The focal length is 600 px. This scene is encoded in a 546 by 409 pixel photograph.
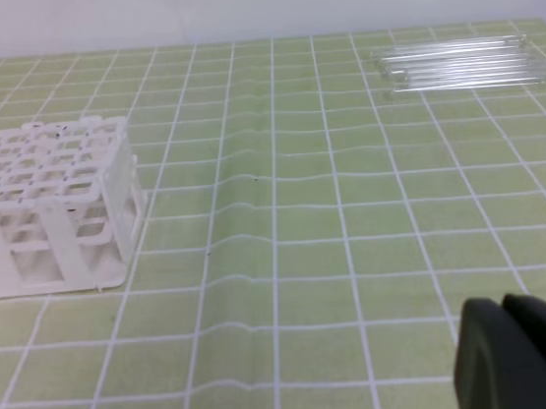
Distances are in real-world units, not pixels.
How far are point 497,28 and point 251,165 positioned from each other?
404mm

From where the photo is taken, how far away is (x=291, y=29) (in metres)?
0.753

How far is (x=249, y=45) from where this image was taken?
73.1 centimetres

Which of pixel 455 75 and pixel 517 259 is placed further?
pixel 455 75

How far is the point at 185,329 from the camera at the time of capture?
33.4 centimetres

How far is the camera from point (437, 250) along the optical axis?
378 mm

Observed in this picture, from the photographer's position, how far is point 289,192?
448 mm

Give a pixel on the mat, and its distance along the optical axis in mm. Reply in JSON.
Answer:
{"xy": [459, 63], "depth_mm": 633}

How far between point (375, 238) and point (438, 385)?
0.403ft

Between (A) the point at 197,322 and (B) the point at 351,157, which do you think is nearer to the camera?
(A) the point at 197,322

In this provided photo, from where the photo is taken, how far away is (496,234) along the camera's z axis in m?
0.388

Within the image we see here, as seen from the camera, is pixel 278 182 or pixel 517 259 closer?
pixel 517 259

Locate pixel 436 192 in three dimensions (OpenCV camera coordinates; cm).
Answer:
(11.8, -0.9, 43.4)

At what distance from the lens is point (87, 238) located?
13.63 inches

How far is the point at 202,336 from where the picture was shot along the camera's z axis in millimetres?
329

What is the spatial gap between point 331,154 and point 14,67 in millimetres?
445

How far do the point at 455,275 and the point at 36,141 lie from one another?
0.283m

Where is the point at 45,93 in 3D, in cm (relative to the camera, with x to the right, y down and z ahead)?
(-24.4, -11.8, 64.8)
